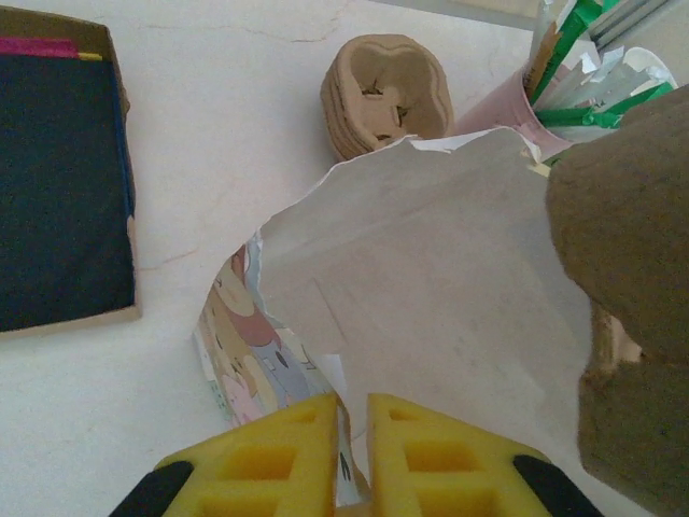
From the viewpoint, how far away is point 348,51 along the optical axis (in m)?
0.342

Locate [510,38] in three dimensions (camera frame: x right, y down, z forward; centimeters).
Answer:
(22.8, -30.3, 57.8)

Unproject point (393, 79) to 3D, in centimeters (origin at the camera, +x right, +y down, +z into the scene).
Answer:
(4.5, -16.4, 38.8)

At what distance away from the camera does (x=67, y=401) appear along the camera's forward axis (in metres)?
0.284

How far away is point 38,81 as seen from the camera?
1.006 ft

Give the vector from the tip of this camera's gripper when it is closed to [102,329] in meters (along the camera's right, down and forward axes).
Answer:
(-0.176, 0.016, 0.210)

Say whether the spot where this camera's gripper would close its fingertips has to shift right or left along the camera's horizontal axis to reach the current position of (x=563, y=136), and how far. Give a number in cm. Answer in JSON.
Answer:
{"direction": "right", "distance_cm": 19.6}

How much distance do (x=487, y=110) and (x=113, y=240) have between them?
0.358 m

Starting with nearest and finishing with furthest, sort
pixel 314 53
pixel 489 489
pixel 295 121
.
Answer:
pixel 489 489 → pixel 295 121 → pixel 314 53

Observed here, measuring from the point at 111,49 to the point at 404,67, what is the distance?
236 millimetres

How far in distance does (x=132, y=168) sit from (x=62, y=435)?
0.655ft

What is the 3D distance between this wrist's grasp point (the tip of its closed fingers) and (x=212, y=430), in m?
0.261

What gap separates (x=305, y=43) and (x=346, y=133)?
0.155 m

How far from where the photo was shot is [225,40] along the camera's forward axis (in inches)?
15.75

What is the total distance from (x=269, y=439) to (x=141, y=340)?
278mm

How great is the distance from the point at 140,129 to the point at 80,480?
26.3cm

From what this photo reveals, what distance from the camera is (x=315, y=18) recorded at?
45.0 centimetres

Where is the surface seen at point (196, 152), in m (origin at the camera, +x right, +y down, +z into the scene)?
(-0.128, -0.090, 0.362)

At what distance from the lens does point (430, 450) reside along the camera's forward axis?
0.071 m

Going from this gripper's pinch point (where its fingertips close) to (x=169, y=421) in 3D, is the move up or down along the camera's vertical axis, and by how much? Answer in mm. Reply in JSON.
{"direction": "down", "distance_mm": 84}

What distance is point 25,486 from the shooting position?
0.871ft

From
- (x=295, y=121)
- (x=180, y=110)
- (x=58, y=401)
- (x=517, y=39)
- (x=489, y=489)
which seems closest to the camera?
(x=489, y=489)

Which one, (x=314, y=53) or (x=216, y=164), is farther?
(x=314, y=53)

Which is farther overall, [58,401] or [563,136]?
[563,136]

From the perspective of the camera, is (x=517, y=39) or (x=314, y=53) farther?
(x=517, y=39)

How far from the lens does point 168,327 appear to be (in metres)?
0.320

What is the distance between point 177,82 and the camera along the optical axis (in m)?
0.370
